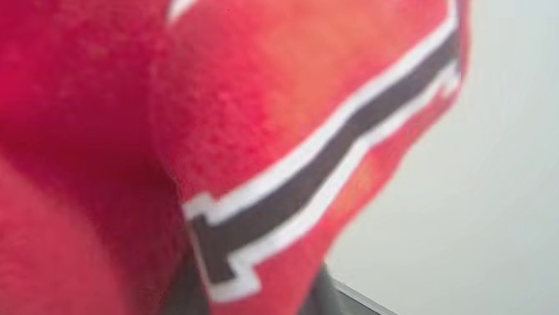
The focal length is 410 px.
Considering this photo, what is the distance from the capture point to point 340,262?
822 mm

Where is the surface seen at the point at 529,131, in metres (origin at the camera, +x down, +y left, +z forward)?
(-0.037, -0.347, 0.599)

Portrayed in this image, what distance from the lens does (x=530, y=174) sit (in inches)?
24.30

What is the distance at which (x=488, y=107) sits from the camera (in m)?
0.615

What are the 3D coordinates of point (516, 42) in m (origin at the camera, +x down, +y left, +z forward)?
(-0.158, -0.324, 0.570)

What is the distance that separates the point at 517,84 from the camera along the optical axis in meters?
0.586

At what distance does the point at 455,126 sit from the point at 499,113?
0.061 meters

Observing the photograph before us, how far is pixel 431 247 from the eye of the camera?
0.725 metres

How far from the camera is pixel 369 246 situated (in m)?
0.784

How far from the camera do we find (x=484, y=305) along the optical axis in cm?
70.7

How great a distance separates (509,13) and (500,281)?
15.82 inches

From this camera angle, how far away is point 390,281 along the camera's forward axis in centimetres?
78.1

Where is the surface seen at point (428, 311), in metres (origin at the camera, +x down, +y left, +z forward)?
(0.259, -0.251, 0.760)

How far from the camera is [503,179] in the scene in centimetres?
63.7
